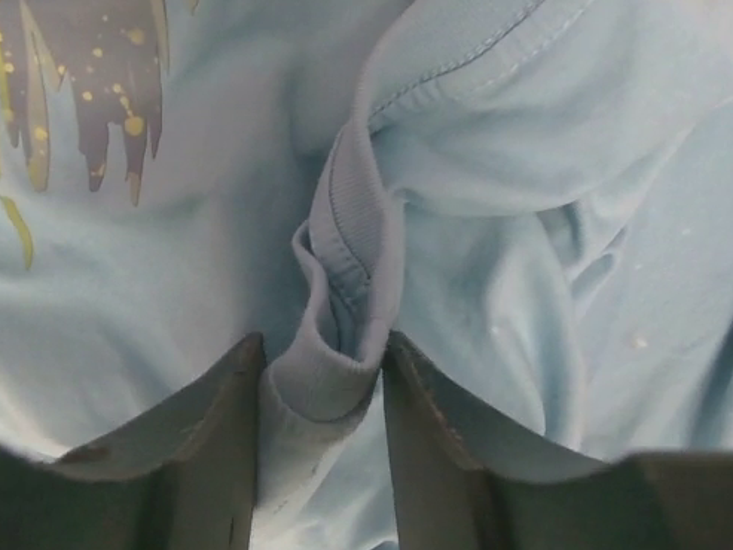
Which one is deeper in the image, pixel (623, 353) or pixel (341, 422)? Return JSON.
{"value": "pixel (623, 353)"}
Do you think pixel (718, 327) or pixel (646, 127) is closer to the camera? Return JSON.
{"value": "pixel (646, 127)"}
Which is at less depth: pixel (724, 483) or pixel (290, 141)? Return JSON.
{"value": "pixel (724, 483)"}
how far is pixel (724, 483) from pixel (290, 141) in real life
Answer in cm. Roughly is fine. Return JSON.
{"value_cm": 14}
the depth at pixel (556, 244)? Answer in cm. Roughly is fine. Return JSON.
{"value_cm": 17}
